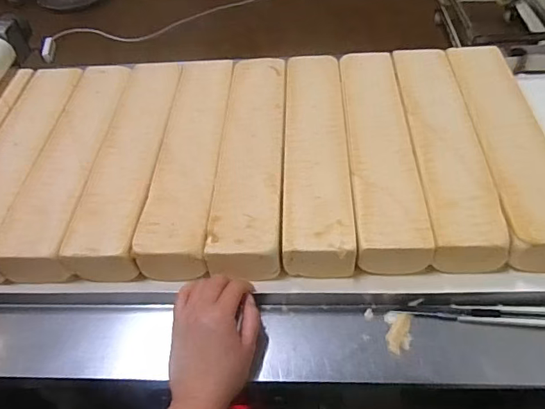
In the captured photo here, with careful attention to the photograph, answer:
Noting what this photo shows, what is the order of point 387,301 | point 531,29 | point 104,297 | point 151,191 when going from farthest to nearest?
point 531,29 > point 104,297 > point 151,191 > point 387,301

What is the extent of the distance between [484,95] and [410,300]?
0.320 m

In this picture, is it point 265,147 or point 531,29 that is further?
point 531,29

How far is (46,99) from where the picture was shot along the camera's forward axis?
2.262ft

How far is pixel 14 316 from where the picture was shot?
63.1 centimetres

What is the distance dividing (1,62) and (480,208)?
0.717 metres

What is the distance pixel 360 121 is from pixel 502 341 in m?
0.304

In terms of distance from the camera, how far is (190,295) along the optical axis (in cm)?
46.3

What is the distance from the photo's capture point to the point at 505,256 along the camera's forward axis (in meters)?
0.490

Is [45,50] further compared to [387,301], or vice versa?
[45,50]

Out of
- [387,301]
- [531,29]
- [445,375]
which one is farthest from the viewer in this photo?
[531,29]

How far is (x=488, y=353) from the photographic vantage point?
45.3 cm

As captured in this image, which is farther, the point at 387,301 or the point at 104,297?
the point at 104,297

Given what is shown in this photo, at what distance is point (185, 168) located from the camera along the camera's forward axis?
0.569m

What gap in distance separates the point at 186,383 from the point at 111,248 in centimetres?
16.6

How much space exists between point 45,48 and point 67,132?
2256mm

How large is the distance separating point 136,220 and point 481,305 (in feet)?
1.232

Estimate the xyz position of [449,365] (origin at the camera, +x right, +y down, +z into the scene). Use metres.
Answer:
(0.167, 0.152, 0.447)

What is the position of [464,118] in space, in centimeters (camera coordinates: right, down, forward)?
(24.5, -11.0, 60.4)

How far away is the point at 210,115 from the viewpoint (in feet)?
2.092

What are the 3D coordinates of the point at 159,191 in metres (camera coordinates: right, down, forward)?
(-0.131, -0.014, 0.549)

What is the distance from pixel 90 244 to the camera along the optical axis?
1.646 feet

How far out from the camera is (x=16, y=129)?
2.137 ft
